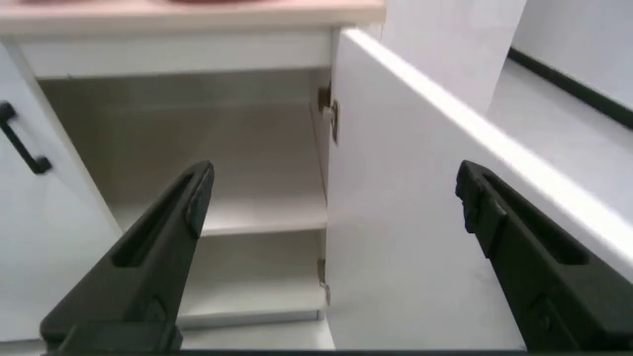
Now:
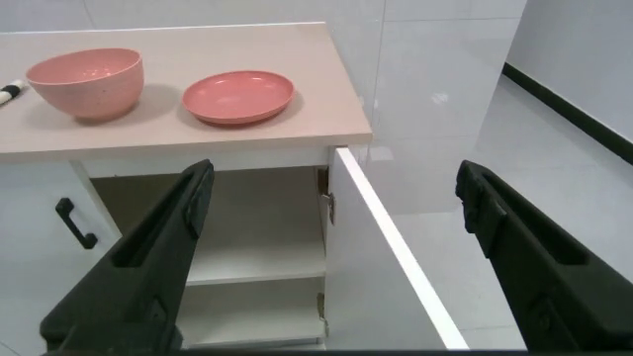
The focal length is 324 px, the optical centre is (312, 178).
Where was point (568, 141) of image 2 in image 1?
[580, 119]
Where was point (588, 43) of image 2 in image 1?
[601, 14]
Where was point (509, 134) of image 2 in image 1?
[518, 113]
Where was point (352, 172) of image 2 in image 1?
[363, 44]
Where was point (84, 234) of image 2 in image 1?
[34, 157]
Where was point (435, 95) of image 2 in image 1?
[444, 53]
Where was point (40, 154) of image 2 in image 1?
out of view
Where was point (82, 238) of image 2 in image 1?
[31, 161]
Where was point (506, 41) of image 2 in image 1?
out of view
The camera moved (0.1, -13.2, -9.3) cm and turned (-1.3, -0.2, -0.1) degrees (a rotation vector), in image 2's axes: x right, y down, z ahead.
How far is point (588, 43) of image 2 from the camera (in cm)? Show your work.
Match in image 1: (601, 14)
Lens distortion: small
Corrected for the turn = (601, 14) rotated by (1.3, 0.2, 0.1) degrees = (607, 5)
Parallax in y = 5 - 43 = -38 px
Pixels from centre = 5 - 178 = -173 px
Depth = (focal length × move down - pixels from centre × move ahead) / parallax = (324 × (-13.2) - (-173) × (-9.3)) / (-38) = (-4276.8 - 1608.9) / (-38) = -5885.7 / (-38) = 154.9 cm
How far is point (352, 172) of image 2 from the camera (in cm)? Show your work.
Match in image 1: (363, 44)
Lens distortion: small
Corrected for the turn = (363, 44) rotated by (1.3, 0.2, 0.1) degrees = (365, 35)
Parallax in y = 35 - 172 = -137 px
Pixels from centre = 35 - 178 = -143 px
Depth = (focal length × move down - pixels from centre × move ahead) / parallax = (324 × (-13.2) - (-143) × (-9.3)) / (-137) = (-4276.8 - 1329.9) / (-137) = -5606.7 / (-137) = 40.9 cm
